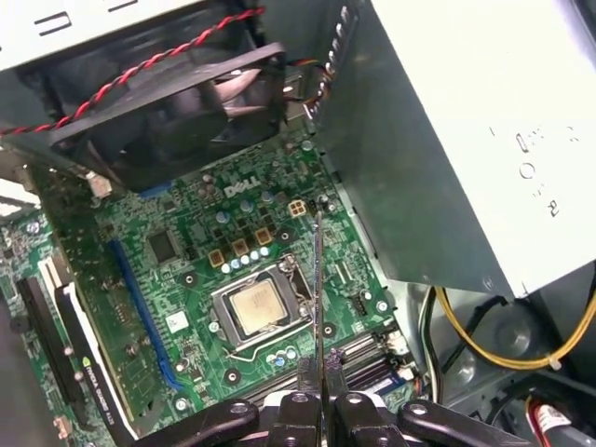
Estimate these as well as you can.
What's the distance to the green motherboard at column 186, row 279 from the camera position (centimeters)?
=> 26.1
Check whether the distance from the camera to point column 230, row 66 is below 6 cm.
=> No
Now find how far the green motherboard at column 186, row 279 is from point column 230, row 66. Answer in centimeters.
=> 17.0
